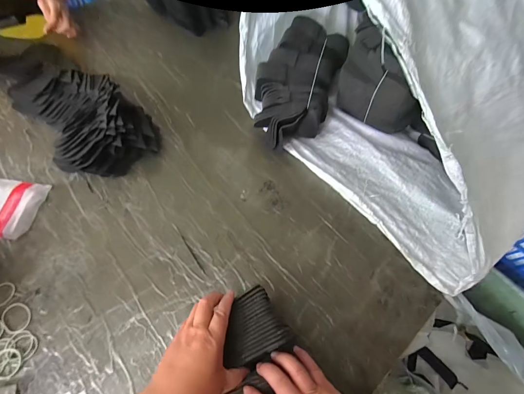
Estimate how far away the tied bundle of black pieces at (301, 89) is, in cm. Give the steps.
Edges: (316, 21), (272, 147)
Physical span ≈ 30.1 cm
Apparent span = √((316 - 272)² + (147 - 21)²) = 133 px
Focal length ≈ 270 px
Depth = focal length · physical span / apparent span = 270 · 30.1 / 133 = 61.1 cm
